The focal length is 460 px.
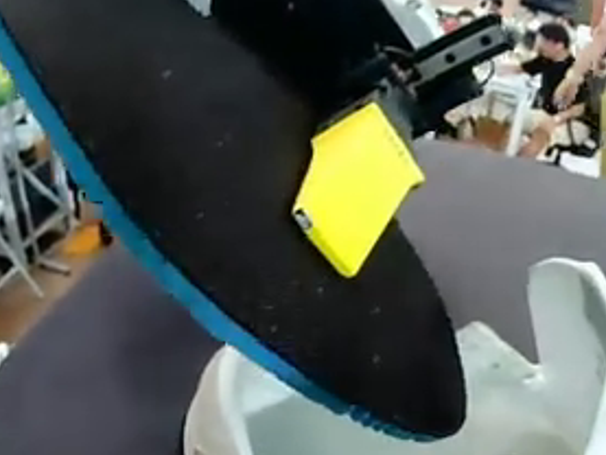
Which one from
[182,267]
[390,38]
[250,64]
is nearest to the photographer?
[182,267]

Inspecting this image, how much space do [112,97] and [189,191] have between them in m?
0.022

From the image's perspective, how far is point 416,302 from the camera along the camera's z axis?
135 mm

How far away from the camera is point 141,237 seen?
64mm

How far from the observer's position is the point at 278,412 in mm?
194

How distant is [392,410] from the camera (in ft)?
0.303

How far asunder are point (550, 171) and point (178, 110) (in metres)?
0.870

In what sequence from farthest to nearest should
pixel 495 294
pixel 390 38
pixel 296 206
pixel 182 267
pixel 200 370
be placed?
pixel 495 294 > pixel 200 370 > pixel 390 38 > pixel 296 206 > pixel 182 267

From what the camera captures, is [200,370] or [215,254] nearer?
[215,254]

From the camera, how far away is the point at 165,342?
13.36 inches

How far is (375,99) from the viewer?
4.74 inches

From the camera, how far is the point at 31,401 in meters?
0.277

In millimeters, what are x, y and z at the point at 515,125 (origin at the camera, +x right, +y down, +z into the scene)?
(1186, -631, 2425)

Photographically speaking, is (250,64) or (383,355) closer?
(383,355)

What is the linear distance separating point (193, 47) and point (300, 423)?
0.163 metres

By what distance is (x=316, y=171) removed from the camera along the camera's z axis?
0.111 metres

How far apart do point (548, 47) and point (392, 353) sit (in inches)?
120.23

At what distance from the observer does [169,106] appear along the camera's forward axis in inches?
3.31

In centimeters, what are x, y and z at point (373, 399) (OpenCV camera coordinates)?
(1.4, 3.5, 8.9)

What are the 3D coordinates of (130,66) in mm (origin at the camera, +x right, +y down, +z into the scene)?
(-33, -32, 80)

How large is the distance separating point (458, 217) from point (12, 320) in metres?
1.661

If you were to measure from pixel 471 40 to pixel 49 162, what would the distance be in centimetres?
226.5

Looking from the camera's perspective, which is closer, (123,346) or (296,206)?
(296,206)
